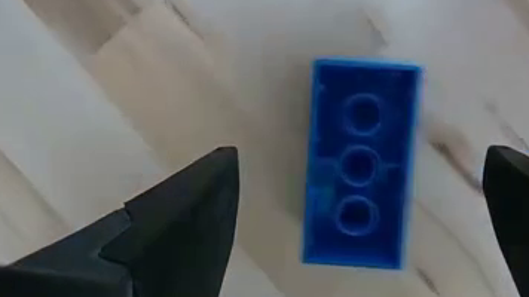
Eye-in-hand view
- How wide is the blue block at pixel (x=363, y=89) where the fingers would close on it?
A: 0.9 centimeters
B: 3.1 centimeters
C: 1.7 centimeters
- B
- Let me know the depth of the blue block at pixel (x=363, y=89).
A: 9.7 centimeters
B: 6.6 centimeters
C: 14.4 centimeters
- C
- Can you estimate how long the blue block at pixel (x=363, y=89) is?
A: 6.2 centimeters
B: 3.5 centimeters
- A
